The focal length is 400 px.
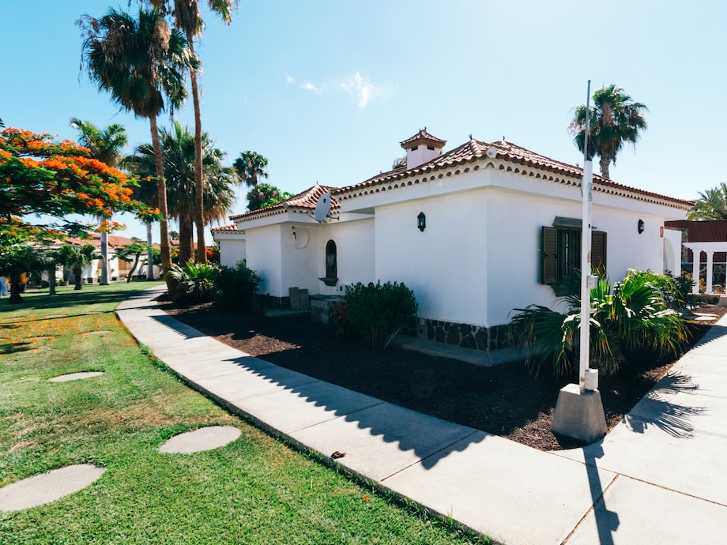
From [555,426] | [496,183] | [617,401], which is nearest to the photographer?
[555,426]

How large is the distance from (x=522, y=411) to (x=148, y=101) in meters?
19.5

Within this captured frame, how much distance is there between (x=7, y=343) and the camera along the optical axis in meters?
11.1

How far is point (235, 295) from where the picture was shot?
52.4 feet

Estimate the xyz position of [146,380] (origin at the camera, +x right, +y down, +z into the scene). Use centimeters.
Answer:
(-368, 187, 730)

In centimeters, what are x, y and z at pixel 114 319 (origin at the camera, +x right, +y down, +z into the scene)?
(-891, 174, 1560)

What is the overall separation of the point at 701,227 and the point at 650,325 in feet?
88.7

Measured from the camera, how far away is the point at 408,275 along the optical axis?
372 inches

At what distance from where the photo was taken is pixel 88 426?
17.3 ft

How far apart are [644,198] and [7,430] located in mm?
13637

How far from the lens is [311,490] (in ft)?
11.4

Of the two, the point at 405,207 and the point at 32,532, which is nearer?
the point at 32,532

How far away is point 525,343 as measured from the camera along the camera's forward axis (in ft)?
22.4

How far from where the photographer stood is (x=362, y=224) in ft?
41.5

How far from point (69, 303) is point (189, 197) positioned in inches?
336

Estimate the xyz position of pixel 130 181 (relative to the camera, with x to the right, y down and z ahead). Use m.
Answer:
(-7.00, -2.75, 13.21)

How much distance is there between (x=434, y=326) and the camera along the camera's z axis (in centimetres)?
883

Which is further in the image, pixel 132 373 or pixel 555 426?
pixel 132 373

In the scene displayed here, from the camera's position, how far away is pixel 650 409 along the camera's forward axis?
4.77 m

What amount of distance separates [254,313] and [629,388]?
12.2 m

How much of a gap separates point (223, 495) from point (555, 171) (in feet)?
25.2

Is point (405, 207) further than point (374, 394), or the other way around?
point (405, 207)

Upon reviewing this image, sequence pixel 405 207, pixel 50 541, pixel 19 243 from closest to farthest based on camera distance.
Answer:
1. pixel 50 541
2. pixel 405 207
3. pixel 19 243
